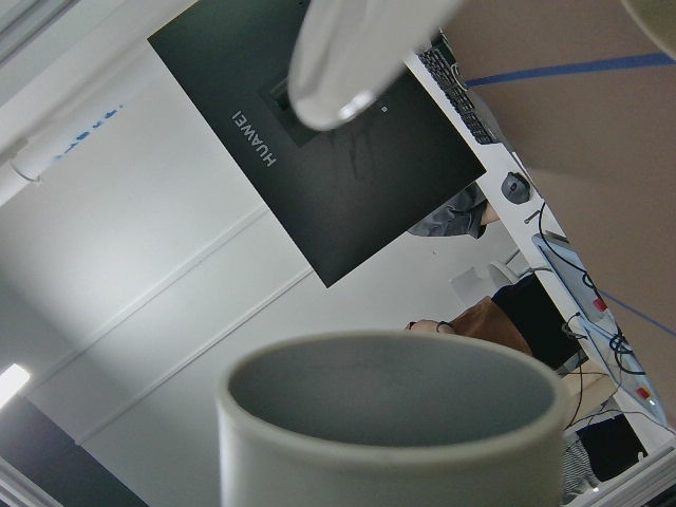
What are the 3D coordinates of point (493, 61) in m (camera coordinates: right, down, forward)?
(0.182, -0.224, 0.575)

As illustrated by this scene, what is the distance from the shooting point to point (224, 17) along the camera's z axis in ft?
2.678

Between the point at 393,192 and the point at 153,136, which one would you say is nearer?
the point at 393,192

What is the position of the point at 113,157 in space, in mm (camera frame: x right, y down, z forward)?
(-1140, -475, 2466)

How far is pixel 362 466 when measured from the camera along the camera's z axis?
0.289 feet

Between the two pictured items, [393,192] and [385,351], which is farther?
[393,192]

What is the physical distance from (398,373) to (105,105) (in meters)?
2.332

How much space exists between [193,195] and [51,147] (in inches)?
26.57

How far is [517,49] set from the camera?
20.07 inches

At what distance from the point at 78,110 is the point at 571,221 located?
2111 millimetres

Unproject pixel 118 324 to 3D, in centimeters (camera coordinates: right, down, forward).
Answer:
(-120.6, 39.9, 267.1)

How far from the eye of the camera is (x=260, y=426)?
0.099 metres

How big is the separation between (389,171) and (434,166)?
0.072 m

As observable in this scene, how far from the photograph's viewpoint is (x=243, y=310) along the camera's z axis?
2.741 m

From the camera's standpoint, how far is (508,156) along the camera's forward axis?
3.487 ft

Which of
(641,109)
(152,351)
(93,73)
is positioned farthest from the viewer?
(152,351)

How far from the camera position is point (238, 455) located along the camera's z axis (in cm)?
10.2

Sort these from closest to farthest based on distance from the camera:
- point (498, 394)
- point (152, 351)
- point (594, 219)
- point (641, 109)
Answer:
point (498, 394) < point (641, 109) < point (594, 219) < point (152, 351)

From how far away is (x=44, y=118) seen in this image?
210.3 cm

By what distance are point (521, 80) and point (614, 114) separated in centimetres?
13.6

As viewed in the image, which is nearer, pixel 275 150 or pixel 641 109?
pixel 641 109

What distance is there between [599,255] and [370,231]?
0.332 m

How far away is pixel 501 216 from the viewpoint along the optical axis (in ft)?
4.756
